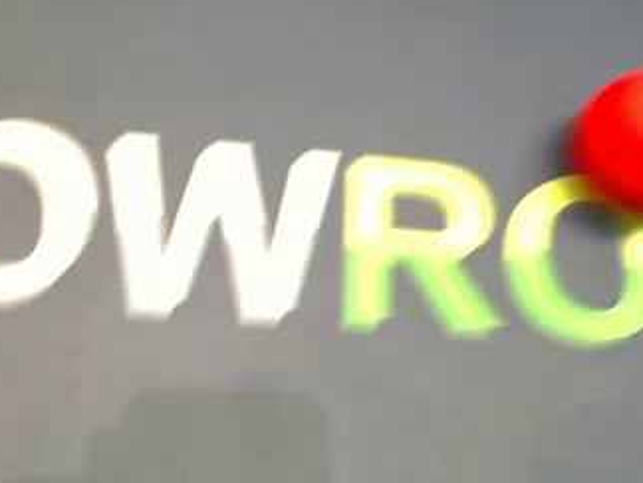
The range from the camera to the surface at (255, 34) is 18.8 centimeters.
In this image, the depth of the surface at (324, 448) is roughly 15.2 centimeters.
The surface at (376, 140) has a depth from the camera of 18.2 centimeters.
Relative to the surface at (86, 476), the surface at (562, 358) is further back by 2.6 centimeters.
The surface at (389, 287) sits 16.8 centimeters from the camera.
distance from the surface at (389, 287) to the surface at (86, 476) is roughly 8.2 centimeters
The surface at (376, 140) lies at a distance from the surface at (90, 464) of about 10.5 centimeters.
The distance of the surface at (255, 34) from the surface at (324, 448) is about 10.9 centimeters.
